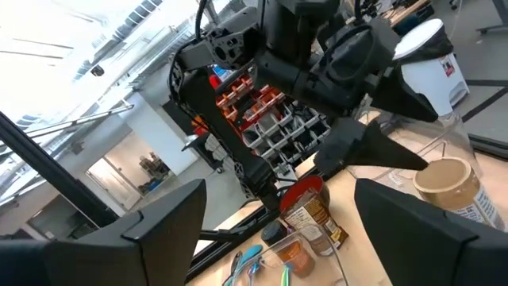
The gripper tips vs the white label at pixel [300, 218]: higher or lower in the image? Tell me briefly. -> In the image, the gripper tips appear higher than the white label at pixel [300, 218].
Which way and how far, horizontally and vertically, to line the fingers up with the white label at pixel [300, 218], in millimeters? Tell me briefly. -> Just 65 mm right and 215 mm down.
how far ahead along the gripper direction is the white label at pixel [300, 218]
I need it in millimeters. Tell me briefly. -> Still 267 mm.
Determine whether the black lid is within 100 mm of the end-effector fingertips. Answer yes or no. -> No.
